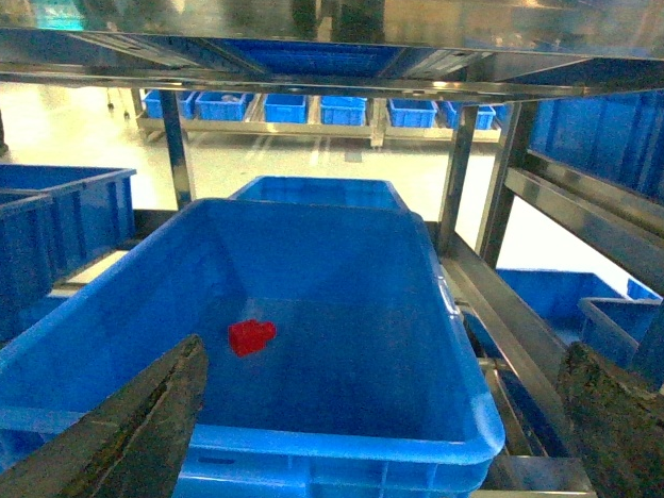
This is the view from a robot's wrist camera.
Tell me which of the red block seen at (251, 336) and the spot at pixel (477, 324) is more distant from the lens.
Looks like the spot at pixel (477, 324).
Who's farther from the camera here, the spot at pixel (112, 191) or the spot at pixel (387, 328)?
The spot at pixel (112, 191) is farther.
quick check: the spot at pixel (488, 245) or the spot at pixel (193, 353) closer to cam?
The spot at pixel (193, 353) is nearer the lens.
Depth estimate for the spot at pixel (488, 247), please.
Around 101.4 cm.
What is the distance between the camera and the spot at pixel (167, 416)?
The spot at pixel (167, 416) sits about 8.4 cm away.
